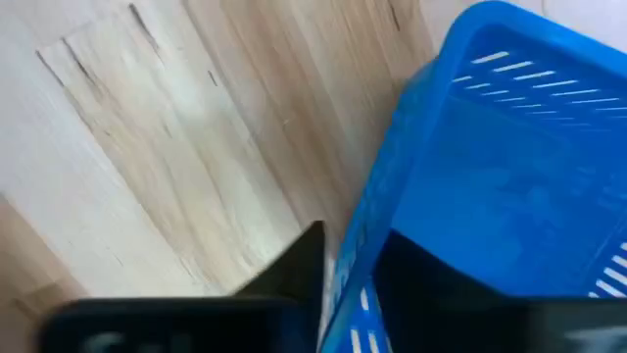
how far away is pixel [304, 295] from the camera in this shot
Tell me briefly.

In this image, the depth of pixel [304, 295] is roughly 5.9 cm.

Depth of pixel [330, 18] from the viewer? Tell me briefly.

Seen from the camera, pixel [330, 18] lies at a depth of 11.1 cm.

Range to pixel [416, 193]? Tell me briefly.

Seen from the camera, pixel [416, 193] lies at a depth of 13.4 cm.

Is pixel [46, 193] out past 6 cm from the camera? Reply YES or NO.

YES

